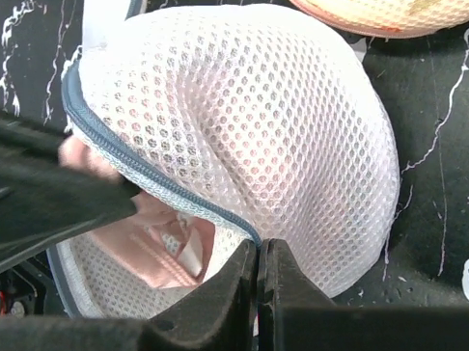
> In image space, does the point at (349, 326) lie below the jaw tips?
yes
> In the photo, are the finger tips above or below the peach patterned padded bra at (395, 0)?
below
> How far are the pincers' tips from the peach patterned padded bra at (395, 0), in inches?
4.5 inches
